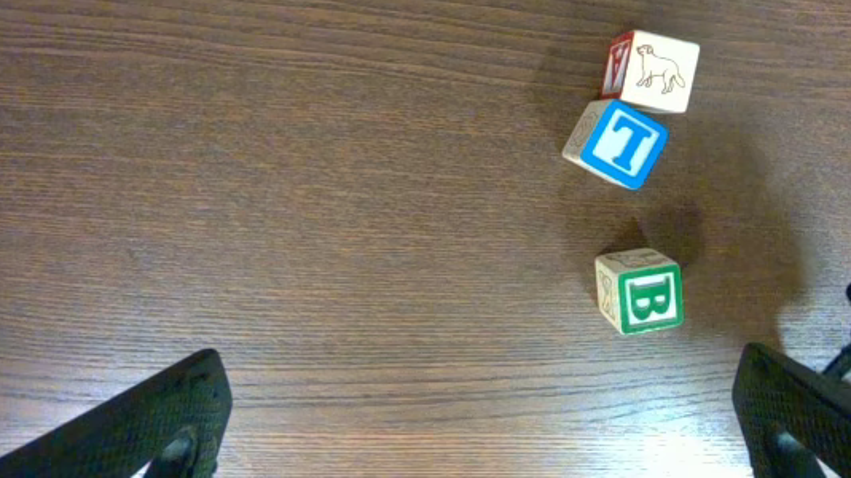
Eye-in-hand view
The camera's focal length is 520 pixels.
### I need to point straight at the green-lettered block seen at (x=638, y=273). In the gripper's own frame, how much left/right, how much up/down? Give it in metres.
The gripper should go 0.068 m to the right and 0.062 m down.

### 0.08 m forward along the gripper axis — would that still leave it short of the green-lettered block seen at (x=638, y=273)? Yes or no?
yes

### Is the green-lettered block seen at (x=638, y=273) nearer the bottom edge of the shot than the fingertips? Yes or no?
No.

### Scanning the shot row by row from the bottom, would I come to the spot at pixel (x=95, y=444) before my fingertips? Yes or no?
Yes.

